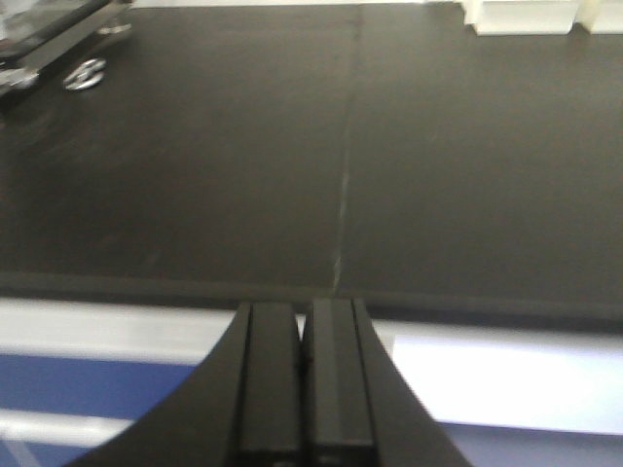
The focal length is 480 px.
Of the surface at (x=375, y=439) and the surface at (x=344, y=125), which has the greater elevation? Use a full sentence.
The one that's higher is the surface at (x=375, y=439).
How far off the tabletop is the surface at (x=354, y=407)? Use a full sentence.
The surface at (x=354, y=407) is 161 mm above the tabletop.
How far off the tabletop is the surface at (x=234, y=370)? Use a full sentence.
Relative to the tabletop, the height of the surface at (x=234, y=370) is 160 mm.
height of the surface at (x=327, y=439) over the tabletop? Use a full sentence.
Relative to the tabletop, the height of the surface at (x=327, y=439) is 162 mm.
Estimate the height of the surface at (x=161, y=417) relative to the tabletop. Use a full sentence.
Measured up from the tabletop, the surface at (x=161, y=417) is at 167 mm.
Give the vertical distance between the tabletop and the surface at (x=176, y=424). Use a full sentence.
Relative to the tabletop, the height of the surface at (x=176, y=424) is 168 mm.
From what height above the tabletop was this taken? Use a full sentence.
The lens's height over the tabletop is 234 mm.
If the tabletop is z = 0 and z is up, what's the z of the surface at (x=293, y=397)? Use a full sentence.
The surface at (x=293, y=397) is 159 mm above the tabletop.
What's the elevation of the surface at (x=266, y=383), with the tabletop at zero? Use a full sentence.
Measured up from the tabletop, the surface at (x=266, y=383) is at 158 mm.
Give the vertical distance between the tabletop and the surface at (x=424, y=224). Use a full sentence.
Relative to the tabletop, the height of the surface at (x=424, y=224) is 0 mm.
